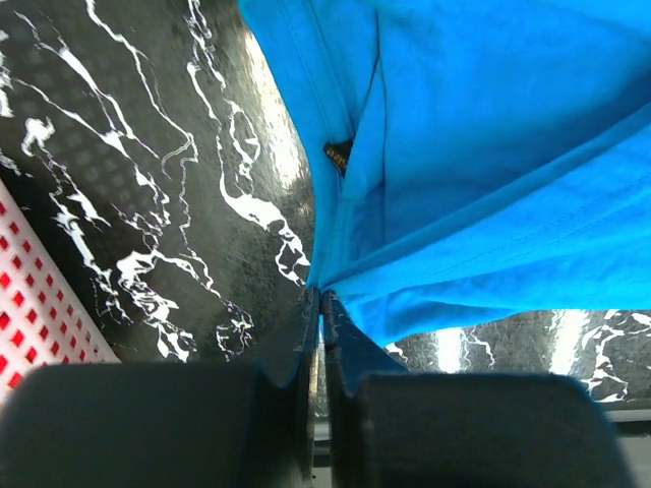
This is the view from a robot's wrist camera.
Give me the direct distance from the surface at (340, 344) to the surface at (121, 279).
18.0 centimetres
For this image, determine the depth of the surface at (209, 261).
21.4 centimetres
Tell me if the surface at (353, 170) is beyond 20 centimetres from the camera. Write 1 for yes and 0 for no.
0
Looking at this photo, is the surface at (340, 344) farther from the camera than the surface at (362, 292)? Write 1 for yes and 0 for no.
0
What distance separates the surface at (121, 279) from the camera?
22.5 centimetres
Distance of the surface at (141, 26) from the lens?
15.1 centimetres
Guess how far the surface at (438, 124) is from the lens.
15.6 centimetres
